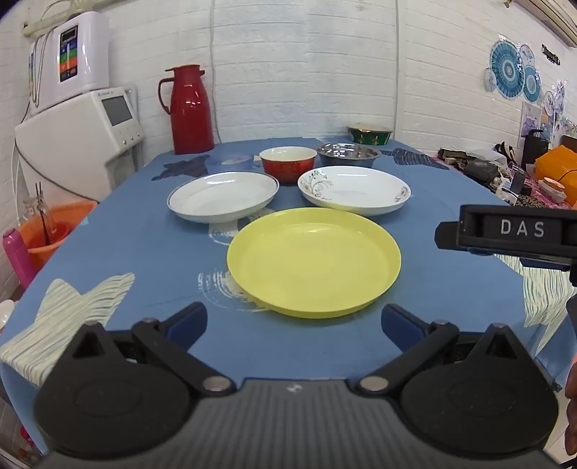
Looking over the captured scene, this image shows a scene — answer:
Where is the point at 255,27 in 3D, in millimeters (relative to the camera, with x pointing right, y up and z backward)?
(-142, 705, -681)

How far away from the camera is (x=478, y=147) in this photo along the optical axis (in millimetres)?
1027

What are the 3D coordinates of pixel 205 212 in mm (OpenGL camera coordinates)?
(-139, 41, -386)

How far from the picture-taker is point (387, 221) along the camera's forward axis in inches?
14.50

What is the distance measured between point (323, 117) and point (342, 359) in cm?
87.9

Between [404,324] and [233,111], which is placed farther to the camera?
[233,111]

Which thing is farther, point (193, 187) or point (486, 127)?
point (486, 127)

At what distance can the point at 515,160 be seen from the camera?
1051 millimetres

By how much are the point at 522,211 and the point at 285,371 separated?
0.177 metres

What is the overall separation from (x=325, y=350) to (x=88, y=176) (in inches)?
32.64

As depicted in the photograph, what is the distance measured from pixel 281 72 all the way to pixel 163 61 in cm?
41.7

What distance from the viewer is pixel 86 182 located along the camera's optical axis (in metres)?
0.624

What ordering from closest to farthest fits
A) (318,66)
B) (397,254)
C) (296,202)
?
(397,254) < (296,202) < (318,66)

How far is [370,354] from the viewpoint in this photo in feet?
0.622

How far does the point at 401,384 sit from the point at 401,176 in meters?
0.545

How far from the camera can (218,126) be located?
2.779ft

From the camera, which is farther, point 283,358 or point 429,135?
point 429,135

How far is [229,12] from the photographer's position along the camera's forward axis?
2.083 feet

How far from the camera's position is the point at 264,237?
0.324 meters

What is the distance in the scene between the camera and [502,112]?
93.4 centimetres

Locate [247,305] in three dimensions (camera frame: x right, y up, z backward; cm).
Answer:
(-4.6, -6.0, -23.9)

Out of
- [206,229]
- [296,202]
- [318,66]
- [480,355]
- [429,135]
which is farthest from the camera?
[429,135]

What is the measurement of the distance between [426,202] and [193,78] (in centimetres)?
73.7
